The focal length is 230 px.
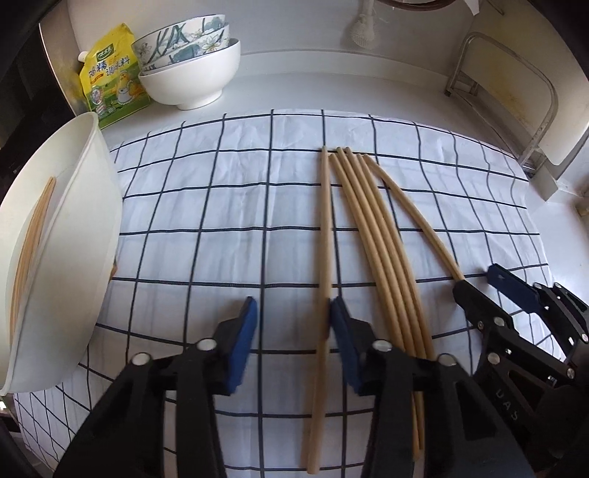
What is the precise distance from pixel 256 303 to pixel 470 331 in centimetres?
14.9

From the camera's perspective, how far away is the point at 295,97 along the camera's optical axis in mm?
240

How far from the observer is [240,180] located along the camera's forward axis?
0.553 ft

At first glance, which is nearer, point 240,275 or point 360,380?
point 360,380

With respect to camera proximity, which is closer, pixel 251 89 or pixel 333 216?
pixel 333 216

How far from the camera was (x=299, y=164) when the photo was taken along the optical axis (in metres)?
0.175

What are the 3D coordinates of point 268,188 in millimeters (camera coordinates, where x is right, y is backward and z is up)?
(-19, -165, 43)

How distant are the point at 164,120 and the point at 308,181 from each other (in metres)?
0.228

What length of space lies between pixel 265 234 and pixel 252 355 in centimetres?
7.6

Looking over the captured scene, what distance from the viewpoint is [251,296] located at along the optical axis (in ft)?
0.425

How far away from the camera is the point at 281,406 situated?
0.102 m

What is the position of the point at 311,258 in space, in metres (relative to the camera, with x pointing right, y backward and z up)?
(0.011, -0.140, -0.007)

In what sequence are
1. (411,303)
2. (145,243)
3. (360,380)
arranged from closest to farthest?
(360,380) → (411,303) → (145,243)

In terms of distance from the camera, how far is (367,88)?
26.1 centimetres

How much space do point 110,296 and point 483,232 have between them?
314 millimetres

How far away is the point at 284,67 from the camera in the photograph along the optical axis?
0.273 m

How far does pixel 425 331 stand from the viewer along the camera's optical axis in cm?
11.4
